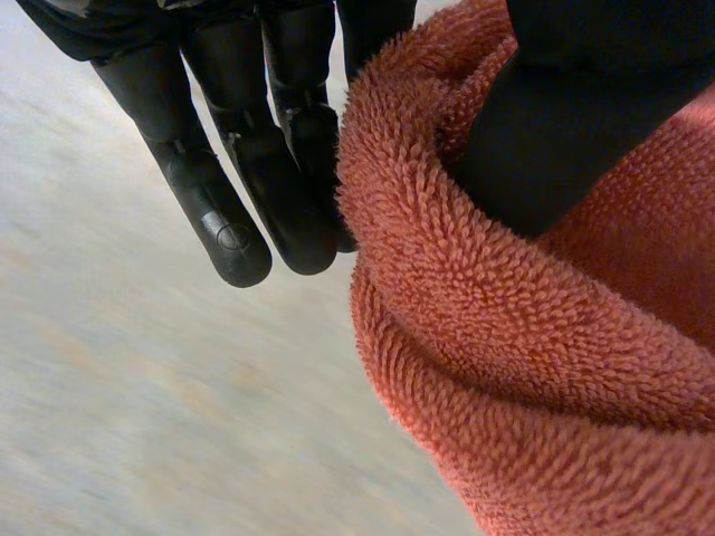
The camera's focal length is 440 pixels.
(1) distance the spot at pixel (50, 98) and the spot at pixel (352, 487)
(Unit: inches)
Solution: From the spot at pixel (50, 98) to the spot at pixel (352, 487) it is 23.2 in.
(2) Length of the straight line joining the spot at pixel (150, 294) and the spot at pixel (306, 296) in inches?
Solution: The distance of the spot at pixel (150, 294) from the spot at pixel (306, 296) is about 7.0 in.
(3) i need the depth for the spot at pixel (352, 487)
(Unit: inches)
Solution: The distance between the lens and the spot at pixel (352, 487) is 18.4 in.
